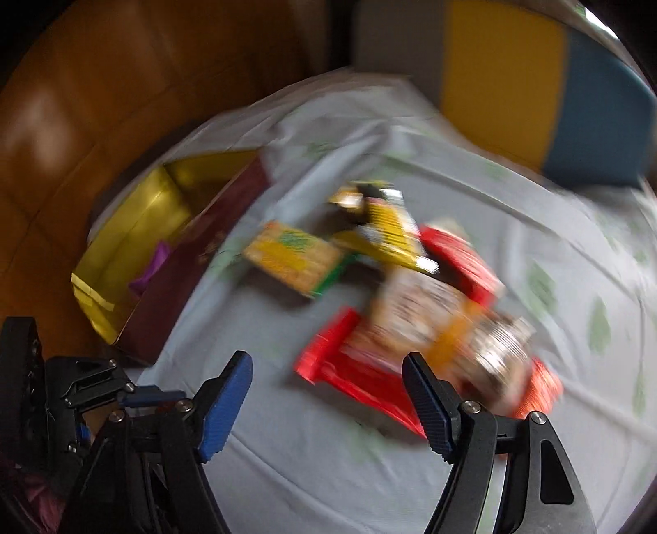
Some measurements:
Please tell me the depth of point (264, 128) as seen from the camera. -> 0.418 m.
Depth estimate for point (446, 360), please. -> 0.128 m.
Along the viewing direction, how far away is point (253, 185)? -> 0.270 m.
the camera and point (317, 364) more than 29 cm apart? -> No.
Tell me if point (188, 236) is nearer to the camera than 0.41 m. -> Yes.
